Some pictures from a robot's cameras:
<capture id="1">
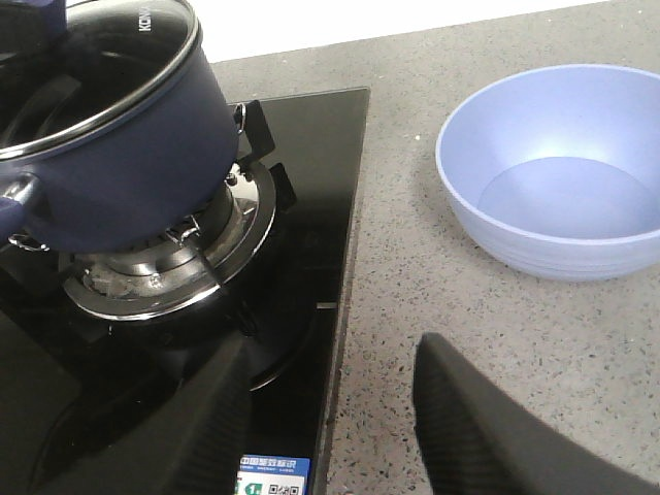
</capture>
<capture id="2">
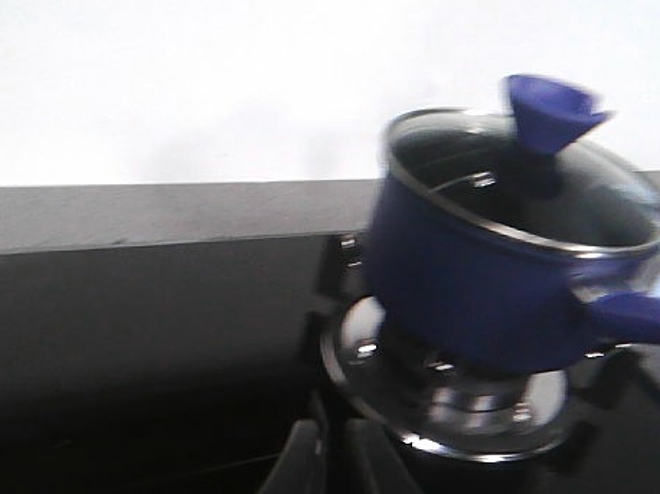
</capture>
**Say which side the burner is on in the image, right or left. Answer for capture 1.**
Left.

